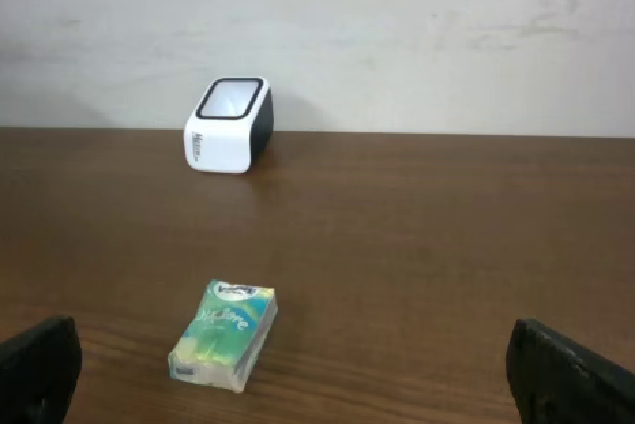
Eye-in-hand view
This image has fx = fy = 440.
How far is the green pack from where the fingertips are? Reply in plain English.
The separation between the fingertips and the green pack measures 20.3 cm.
